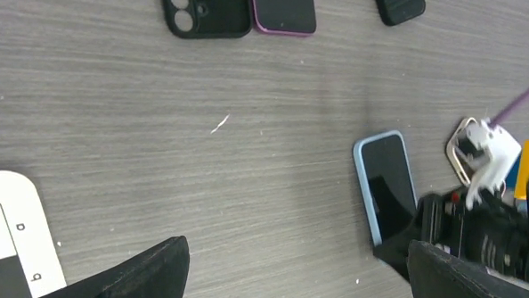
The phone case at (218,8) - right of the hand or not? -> Nope.
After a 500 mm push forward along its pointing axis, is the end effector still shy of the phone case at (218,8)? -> Nope.
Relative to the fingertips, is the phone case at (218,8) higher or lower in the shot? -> Higher.
